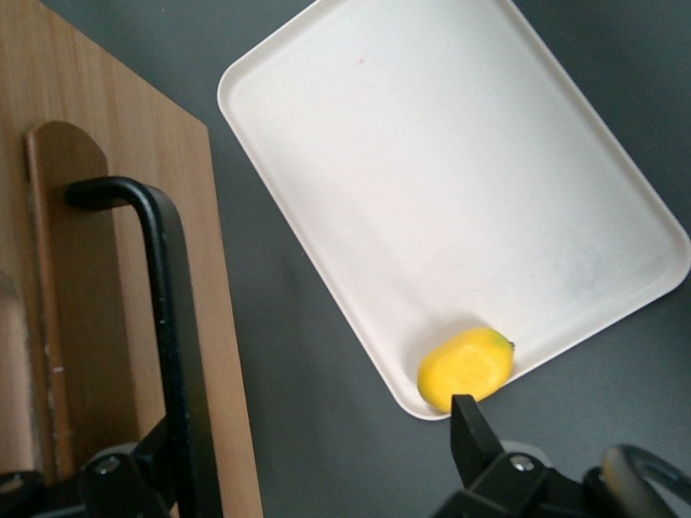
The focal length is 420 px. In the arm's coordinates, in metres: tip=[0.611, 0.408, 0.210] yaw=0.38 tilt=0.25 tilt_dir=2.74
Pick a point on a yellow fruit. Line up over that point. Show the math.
Yellow fruit: pixel (471, 364)
Where the gripper would land: (386, 329)
Gap right in the image ≈ 0.069 m
Gap up in the image ≈ -0.021 m
Image right, in the arm's axes = (cos(yaw), sin(yaw)) = (cos(0.38), sin(0.38)) = (0.929, 0.371)
Image up, in the arm's axes = (-sin(yaw), cos(yaw)) = (-0.371, 0.929)
Move = gap right × image right + gap up × image up = 0.069 × (0.929, 0.371) + (-0.021) × (-0.371, 0.929) = (0.072, 0.006) m
Goal = tip + move = (0.611, 0.408) + (0.072, 0.006) = (0.683, 0.414) m
Distance to move = √(0.072² + 0.006²) = 0.072 m
Lined up already (within 0.02 m)? 0.072 ≥ 0.02, so no
